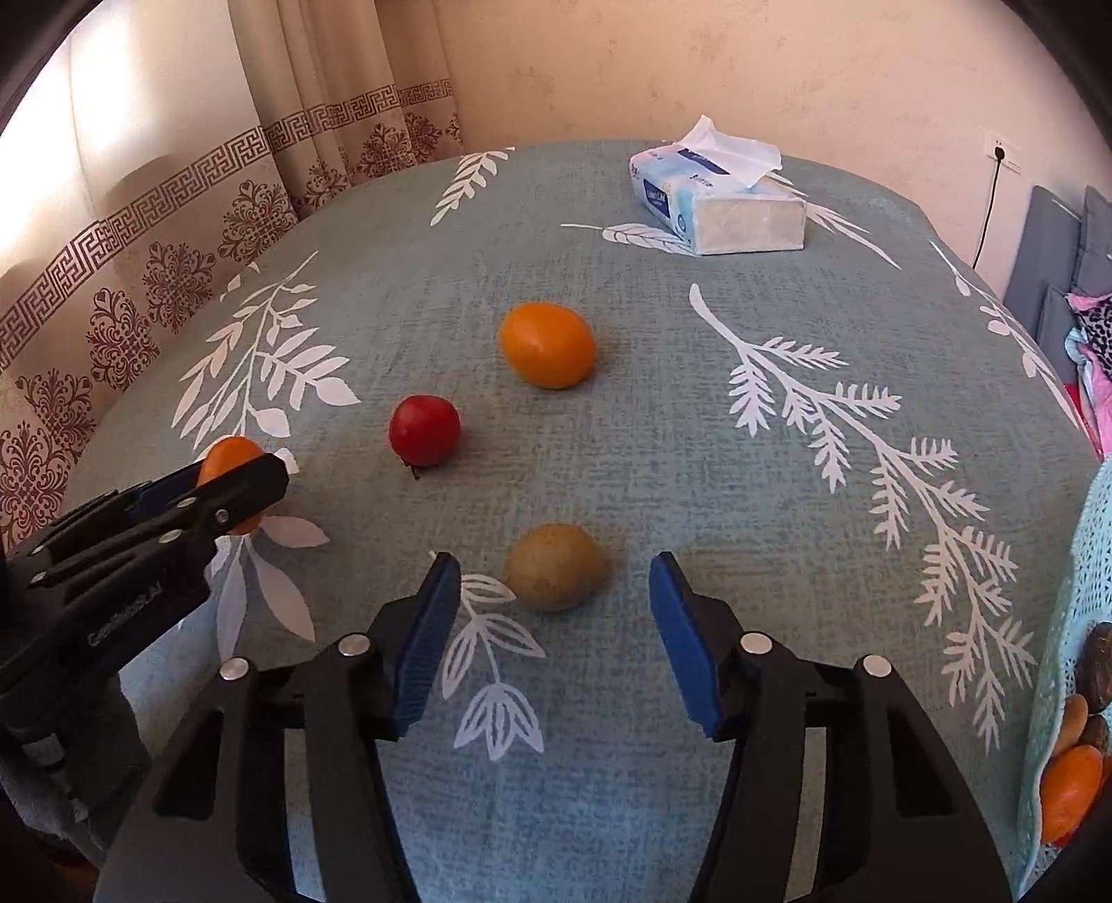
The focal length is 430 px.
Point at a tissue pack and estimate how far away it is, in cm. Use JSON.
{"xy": [720, 214], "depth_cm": 22.3}
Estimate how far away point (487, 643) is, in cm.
12.5
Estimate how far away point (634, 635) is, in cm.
12.1
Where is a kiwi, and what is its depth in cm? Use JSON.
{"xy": [554, 569], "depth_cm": 11.8}
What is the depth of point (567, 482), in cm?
15.9
